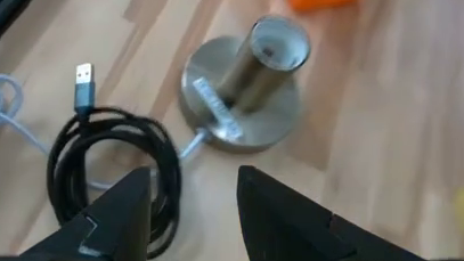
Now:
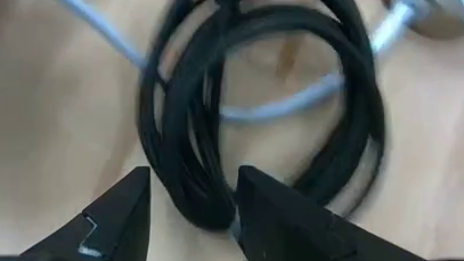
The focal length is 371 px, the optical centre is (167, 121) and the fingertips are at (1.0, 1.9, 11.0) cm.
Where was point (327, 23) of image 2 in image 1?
[137, 137]
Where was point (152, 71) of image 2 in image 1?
[51, 156]
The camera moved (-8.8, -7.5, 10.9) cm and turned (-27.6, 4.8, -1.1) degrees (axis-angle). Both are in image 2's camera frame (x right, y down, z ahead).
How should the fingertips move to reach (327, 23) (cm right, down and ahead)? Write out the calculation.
In image 1: (137, 137)
Lens distortion: small
Without the rotation = (137, 137) rotated by (27.6, -4.8, 1.1) degrees = (102, -55)
Disparity in x = 102 - 327 = -225 px
Pixels from centre = 102 - 167 = -65 px
Depth = (focal length * move right - pixels from centre * move ahead) / disparity = (371 * (-8.8) - (-65) * 10.9) / (-225) = (-3264.8 - (-708.5)) / (-225) = -2556.3 / (-225) = 11.4 cm
Right of the camera = (x - centre x) * depth / focal length = (327 - 167) * 11.4 / 371 = 4.9 cm
Down from the camera = (y - centre y) * depth / focal length = (23 - 121) * 11.4 / 371 = -3.0 cm
From the fingertips = (right, down, depth) - fingertips = (4.9, -3.0, 11.4) - (1.0, 1.9, 11.0) = (3.9, -4.9, 0.4) cm
Between the fingers? no
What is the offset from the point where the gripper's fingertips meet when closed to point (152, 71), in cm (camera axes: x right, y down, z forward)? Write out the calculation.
In image 1: (51, 156)
Lens distortion: small
Without the rotation = (51, 156) rotated by (27.6, -4.8, 1.1) degrees = (6, -35)
Disparity in x = 6 - 152 = -146 px
Pixels from centre = 6 - 167 = -161 px
Depth = (focal length * move right - pixels from centre * move ahead) / disparity = (371 * (-8.8) - (-161) * 10.9) / (-146) = (-3264.8 - (-1754.9)) / (-146) = -1509.9 / (-146) = 10.3 cm
Right of the camera = (x - centre x) * depth / focal length = (152 - 167) * 10.3 / 371 = -0.4 cm
Down from the camera = (y - centre y) * depth / focal length = (71 - 121) * 10.3 / 371 = -1.4 cm
From the fingertips = (right, down, depth) - fingertips = (-0.4, -1.4, 10.3) - (1.0, 1.9, 11.0) = (-1.4, -3.3, -0.7) cm
Between the fingers? no
